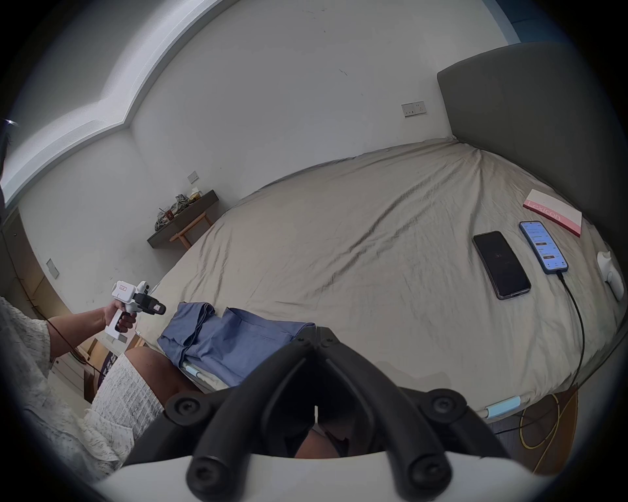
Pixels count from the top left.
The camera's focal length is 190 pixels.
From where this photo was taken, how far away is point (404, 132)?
The depth is 41.8 inches.
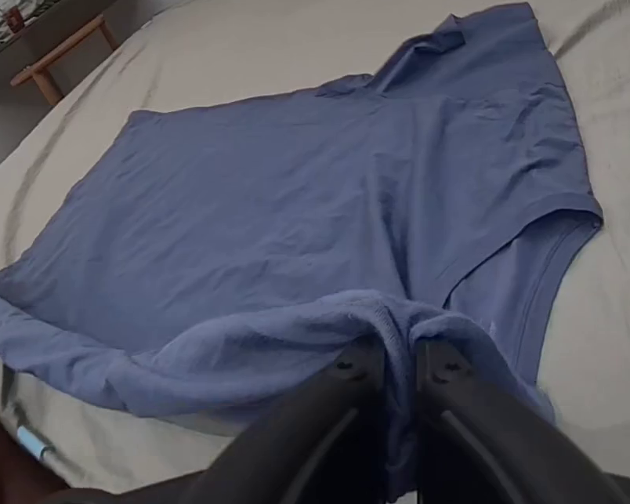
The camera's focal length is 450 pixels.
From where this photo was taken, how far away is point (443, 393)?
The depth is 3.4 inches.
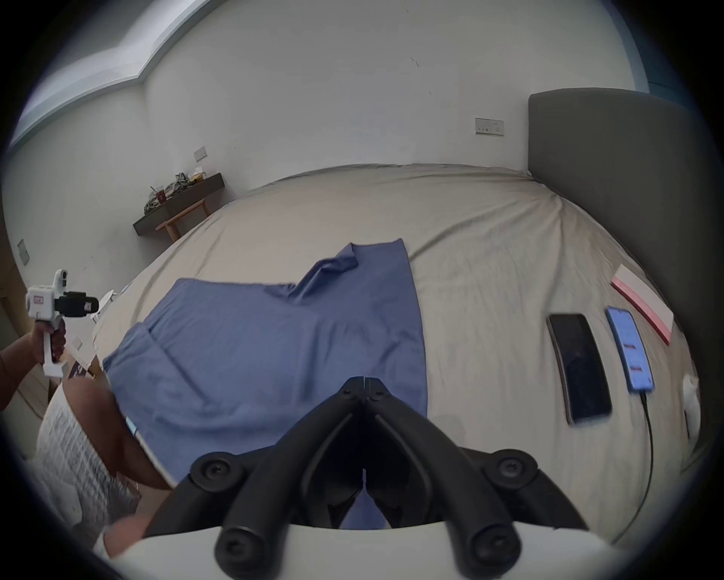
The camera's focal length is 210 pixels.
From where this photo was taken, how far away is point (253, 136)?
The depth is 45.5 inches.
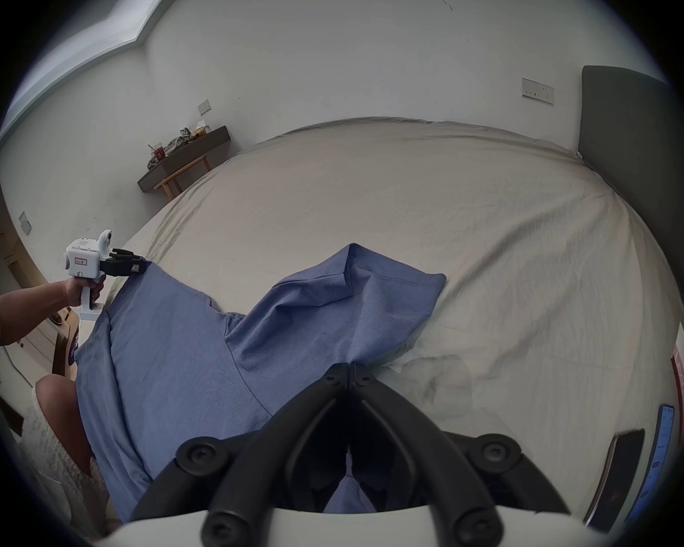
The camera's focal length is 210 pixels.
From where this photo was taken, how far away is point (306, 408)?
The depth is 2.6 inches.
